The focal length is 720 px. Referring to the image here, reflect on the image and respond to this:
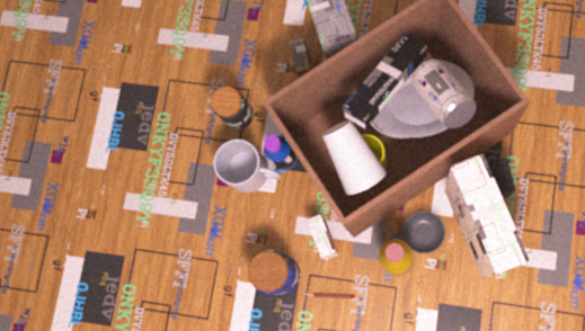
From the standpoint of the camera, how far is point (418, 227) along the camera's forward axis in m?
1.392

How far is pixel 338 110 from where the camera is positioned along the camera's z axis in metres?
1.466

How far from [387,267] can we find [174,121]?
1.850 ft

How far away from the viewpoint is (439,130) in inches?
49.34

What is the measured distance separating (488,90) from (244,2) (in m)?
0.554

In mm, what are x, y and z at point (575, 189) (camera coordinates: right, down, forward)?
(549, 47, 1359)

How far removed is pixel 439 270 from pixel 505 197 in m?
0.192

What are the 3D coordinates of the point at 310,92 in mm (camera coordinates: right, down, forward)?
(33, -134, 1332)

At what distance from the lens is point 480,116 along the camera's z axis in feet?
4.642

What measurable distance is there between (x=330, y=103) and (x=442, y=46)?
257 millimetres

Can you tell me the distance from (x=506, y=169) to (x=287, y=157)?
0.411 m

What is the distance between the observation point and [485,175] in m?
1.137

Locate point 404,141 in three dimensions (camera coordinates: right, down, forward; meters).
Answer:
(0.223, -0.049, 1.431)

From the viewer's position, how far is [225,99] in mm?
1393

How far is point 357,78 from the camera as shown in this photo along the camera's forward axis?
141.0cm

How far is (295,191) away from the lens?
4.762 feet

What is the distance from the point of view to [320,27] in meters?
1.273
